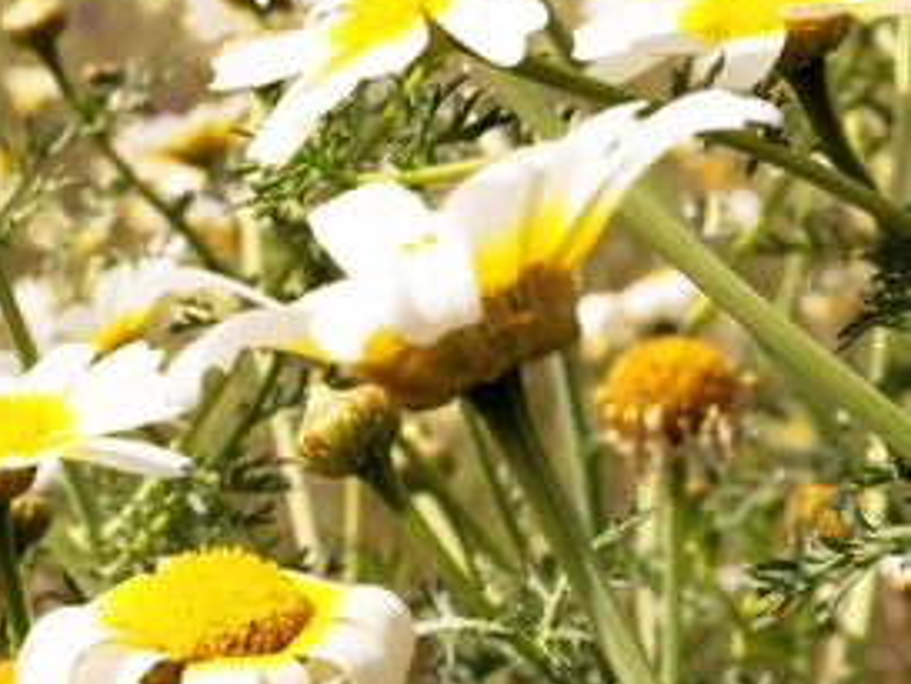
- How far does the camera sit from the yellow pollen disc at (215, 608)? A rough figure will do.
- Approximately 29 cm.
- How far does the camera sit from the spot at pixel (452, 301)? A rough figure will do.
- Approximately 26 cm.
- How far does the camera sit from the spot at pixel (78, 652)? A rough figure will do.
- Approximately 29 cm.
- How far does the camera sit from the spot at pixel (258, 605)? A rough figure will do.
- Approximately 29 cm.
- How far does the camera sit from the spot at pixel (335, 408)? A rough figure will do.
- Approximately 31 cm.
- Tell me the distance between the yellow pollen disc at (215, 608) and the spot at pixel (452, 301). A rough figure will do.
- Approximately 5 cm.
